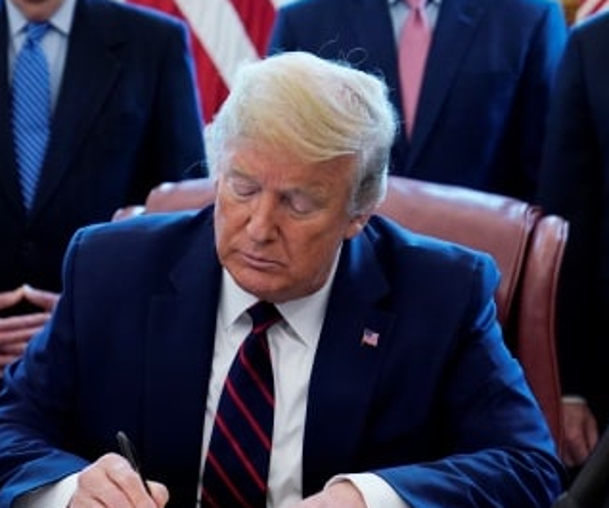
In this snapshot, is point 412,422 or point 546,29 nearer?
point 412,422

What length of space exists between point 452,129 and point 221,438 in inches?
64.4

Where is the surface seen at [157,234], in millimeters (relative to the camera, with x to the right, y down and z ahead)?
(-245, -32, 3144)

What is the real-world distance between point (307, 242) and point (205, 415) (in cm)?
33

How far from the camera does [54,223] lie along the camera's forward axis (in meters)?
4.31

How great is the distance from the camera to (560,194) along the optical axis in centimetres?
424

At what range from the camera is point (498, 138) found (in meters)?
4.47

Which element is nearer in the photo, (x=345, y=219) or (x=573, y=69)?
(x=345, y=219)

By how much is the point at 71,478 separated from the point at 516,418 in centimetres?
71

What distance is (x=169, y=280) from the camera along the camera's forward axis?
3.08 meters

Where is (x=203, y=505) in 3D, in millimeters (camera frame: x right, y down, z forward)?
(-158, 395, 2980)

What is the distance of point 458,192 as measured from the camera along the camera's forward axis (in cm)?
339

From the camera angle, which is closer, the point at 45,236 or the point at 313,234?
the point at 313,234

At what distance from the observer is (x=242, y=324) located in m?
3.05

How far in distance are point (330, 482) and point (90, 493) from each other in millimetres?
342

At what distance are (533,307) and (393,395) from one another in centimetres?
36

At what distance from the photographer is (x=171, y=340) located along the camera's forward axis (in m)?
3.02

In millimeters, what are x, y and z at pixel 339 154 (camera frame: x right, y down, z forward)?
(54, -151, 2865)

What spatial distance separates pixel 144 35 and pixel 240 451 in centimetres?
174

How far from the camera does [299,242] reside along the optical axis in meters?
2.91

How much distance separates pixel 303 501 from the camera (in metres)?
2.70
